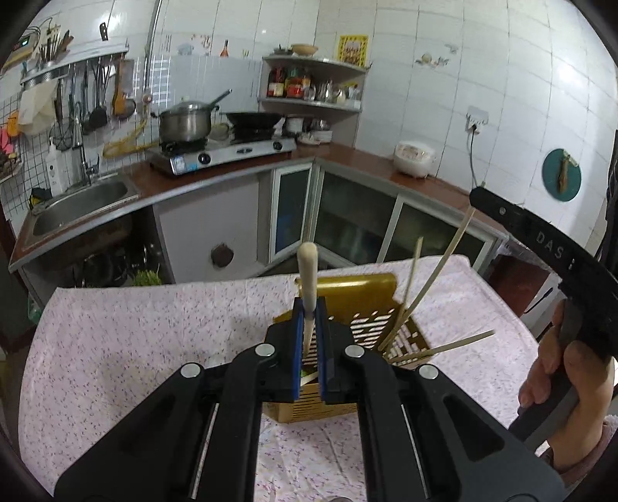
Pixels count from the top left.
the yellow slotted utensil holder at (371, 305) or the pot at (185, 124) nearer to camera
It's the yellow slotted utensil holder.
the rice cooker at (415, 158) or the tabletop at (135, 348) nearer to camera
It's the tabletop.
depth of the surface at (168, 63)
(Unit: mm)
819 mm, roughly.
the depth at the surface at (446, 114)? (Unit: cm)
About 119.9 cm.
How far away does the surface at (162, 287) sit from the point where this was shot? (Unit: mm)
Its depth is about 384 mm.
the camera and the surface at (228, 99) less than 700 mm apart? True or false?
false
